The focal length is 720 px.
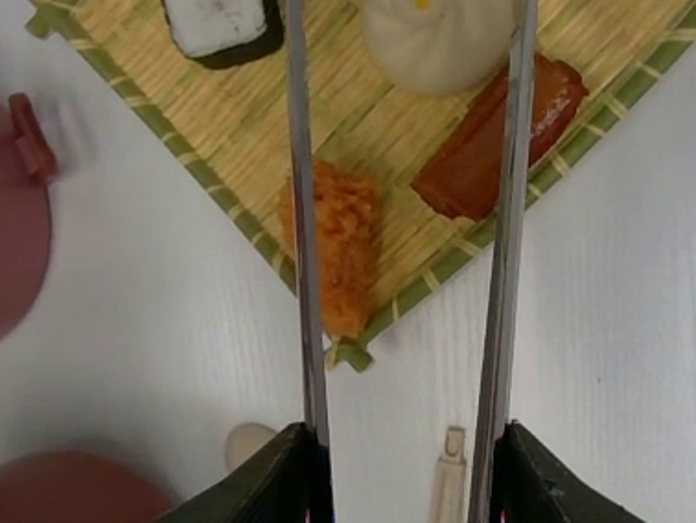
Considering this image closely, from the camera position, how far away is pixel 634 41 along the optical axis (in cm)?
27.2

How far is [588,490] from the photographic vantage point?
4.09 inches

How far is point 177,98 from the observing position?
1.121 ft

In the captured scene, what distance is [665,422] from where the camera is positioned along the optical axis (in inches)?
11.18

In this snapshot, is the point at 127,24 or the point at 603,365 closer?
the point at 603,365

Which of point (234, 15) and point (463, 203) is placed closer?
point (463, 203)

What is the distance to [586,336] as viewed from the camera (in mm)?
293

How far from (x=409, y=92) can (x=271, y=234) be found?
86 millimetres

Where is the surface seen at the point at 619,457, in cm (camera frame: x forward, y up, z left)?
(29.1, -8.3, -11.5)

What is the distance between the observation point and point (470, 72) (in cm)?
27.9

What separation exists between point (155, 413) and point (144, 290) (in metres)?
0.062

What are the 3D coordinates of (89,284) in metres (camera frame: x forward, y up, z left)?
(0.373, -0.012, 0.128)

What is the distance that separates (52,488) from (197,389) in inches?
3.02

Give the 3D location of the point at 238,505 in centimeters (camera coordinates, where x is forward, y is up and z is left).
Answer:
(9.8, -3.3, 1.5)

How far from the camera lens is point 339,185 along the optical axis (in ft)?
0.955

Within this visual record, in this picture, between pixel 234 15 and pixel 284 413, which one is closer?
pixel 234 15

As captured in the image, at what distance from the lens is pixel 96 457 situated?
0.365 m

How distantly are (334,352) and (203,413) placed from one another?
0.093 meters

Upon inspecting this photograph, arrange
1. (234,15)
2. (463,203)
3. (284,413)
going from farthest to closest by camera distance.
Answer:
(284,413) > (234,15) > (463,203)

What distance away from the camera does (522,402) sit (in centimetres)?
30.4

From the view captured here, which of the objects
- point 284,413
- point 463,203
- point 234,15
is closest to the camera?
point 463,203

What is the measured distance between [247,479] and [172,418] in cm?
26.6

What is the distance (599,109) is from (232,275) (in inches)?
7.01
